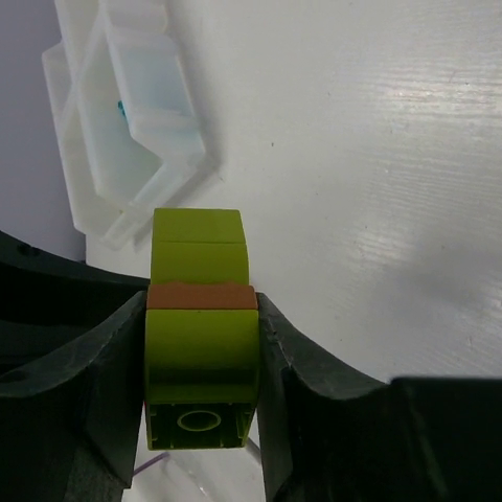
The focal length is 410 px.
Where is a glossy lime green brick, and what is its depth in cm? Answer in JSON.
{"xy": [175, 225], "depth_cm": 14.3}
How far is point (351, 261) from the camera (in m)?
0.281
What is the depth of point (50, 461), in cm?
6.1
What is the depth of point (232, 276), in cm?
13.4
